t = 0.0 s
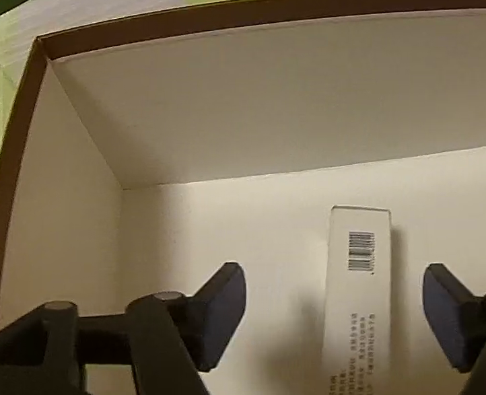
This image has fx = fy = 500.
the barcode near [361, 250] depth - 205 millimeters
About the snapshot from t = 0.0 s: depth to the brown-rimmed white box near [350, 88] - 215 millimeters
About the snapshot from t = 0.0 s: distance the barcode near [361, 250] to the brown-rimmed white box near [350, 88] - 72 millimeters
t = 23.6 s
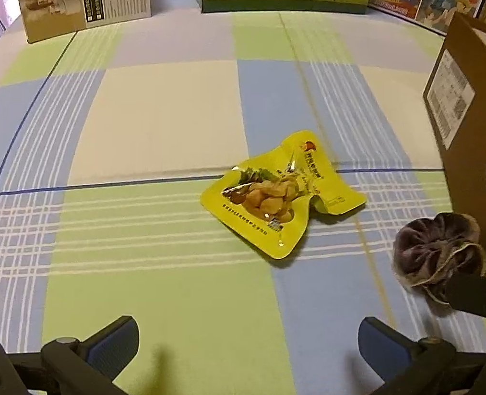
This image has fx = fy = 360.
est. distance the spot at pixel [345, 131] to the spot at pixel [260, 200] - 131 millimeters
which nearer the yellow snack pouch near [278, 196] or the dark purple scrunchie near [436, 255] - the dark purple scrunchie
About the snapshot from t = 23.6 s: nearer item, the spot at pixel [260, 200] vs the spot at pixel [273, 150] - the spot at pixel [260, 200]
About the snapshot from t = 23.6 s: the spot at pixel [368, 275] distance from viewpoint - 224 millimeters
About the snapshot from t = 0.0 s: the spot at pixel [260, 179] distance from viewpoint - 274 millimeters
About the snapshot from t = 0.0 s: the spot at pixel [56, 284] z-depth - 183 millimeters
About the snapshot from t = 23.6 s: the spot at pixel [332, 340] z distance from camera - 194 millimeters
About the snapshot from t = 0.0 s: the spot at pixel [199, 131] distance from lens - 238 millimeters
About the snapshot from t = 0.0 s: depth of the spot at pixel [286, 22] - 183 millimeters
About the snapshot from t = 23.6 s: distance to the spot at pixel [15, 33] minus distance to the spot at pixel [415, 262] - 223 millimeters
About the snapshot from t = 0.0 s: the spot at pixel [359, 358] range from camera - 185 millimeters
